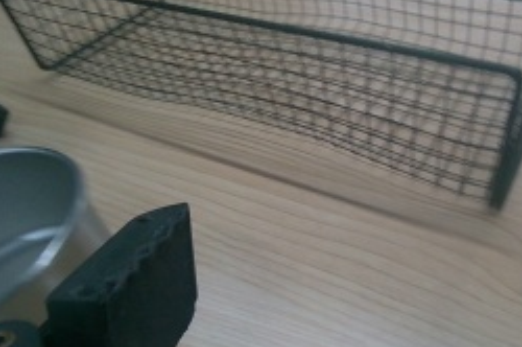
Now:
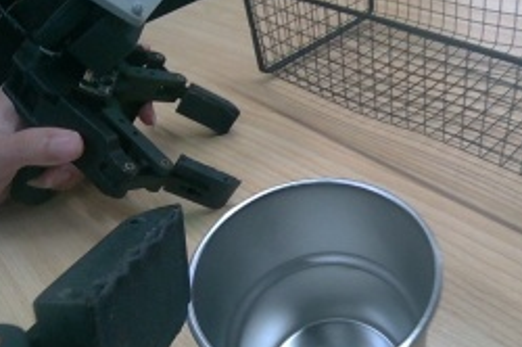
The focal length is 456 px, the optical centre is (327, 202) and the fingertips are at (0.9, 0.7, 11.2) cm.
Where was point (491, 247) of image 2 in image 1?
[251, 198]
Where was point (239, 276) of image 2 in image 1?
out of view
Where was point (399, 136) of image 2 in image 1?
[178, 112]
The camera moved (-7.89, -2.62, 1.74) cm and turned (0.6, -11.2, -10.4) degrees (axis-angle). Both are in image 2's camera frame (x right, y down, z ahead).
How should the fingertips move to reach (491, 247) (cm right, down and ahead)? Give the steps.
Match in image 1: (251, 198)
Lens distortion: small
Without the rotation = (251, 198) rotated by (-0.6, 11.2, 10.4) degrees = (342, 197)
Parallax in x = 342 − 491 = -149 px
Pixels from centre = 342 − 327 = 15 px
Depth = (focal length × move right − pixels from centre × move ahead) / parallax = (456 × (-7.89) − 15 × 1.74) / (-149) = (-3597.84 − 26.1) / (-149) = -3623.94 / (-149) = 24.3 cm
Right of the camera ≈ 8.9 cm
Down from the camera ≈ 2.5 cm
From the fingertips = (right, down, depth) − fingertips = (8.9, 2.5, 24.3) − (0.9, 0.7, 11.2) = (8.0, 1.8, 13.1) cm
Would the fingertips close on that exact spot? no
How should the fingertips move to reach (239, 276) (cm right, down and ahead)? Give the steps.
Match in image 1: out of view, so can't triangulate
Depth by eye ≈ 17.2 cm
Right of the camera = (x − centre x) × depth / focal length = (239 − 327) × 17.2 / 456 = -3.3 cm
Down from the camera = (y − centre y) × depth / focal length = (276 − 202) × 17.2 / 456 = 2.8 cm
From the fingertips = (right, down, depth) − fingertips = (-3.3, 2.8, 17.2) − (0.9, 0.7, 11.2) = (-4.2, 2.1, 6.0) cm
Would the fingertips close on that exact spot? no
